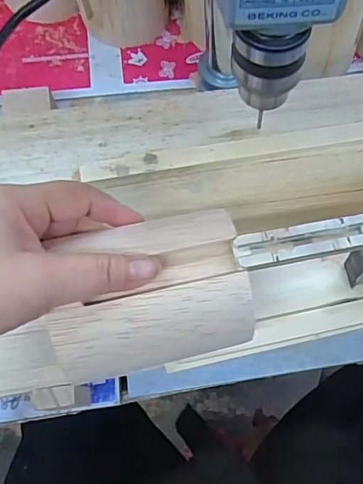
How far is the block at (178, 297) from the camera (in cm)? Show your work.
Edges: (45, 317), (249, 278)
Actual span ≈ 10.6 cm
Apparent span = √((249 − 45)² + (317 − 278)²) = 208 px
Focal length ≈ 470 px
Distance = focal length × actual span / apparent span = 470 × 10.6 / 208 = 24.0 cm
